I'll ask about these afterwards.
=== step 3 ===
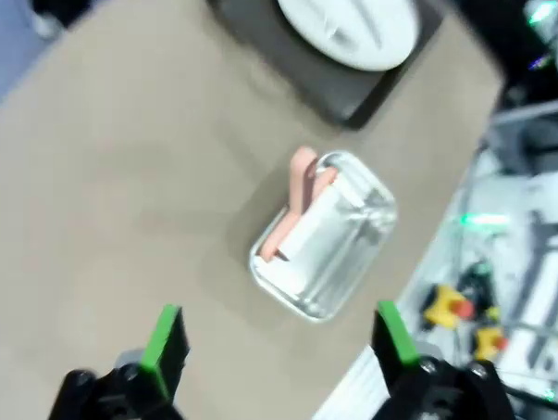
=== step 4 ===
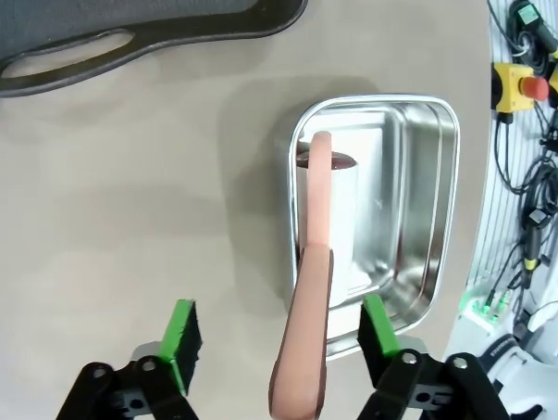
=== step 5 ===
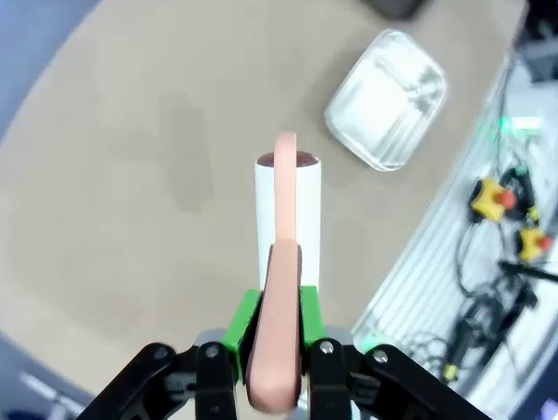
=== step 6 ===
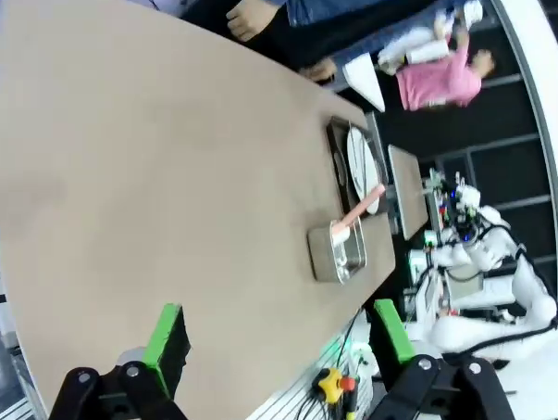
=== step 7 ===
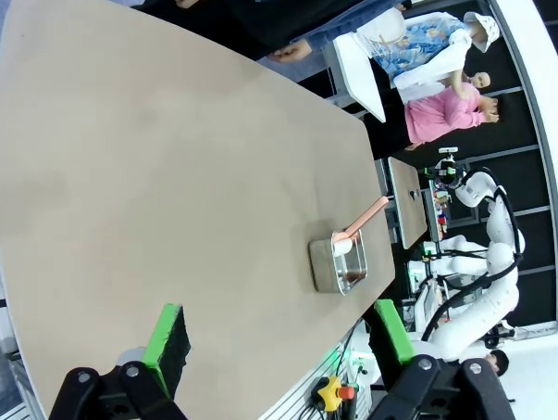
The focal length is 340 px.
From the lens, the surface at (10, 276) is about 21.0cm away.
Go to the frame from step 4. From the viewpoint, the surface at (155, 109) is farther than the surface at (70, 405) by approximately 11.9cm.
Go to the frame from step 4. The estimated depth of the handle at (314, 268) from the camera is 16.9cm.
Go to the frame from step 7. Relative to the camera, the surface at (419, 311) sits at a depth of 202.7cm.
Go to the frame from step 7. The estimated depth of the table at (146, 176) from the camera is 35.8cm.
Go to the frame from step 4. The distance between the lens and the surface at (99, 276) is 21.1cm.
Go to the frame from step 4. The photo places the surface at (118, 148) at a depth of 18.9cm.
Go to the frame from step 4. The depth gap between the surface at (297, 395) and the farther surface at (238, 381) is 17.6cm.
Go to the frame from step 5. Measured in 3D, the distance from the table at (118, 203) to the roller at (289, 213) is 30.8cm.
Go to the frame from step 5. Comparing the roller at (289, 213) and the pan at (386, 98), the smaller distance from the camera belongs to the roller.
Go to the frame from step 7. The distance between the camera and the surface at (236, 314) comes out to 43.9cm.
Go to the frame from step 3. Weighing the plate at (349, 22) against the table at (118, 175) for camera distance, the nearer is the table.
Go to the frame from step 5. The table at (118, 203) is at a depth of 40.1cm.
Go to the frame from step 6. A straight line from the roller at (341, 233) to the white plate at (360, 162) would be 37.6cm long.
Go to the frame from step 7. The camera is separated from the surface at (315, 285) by 64.4cm.
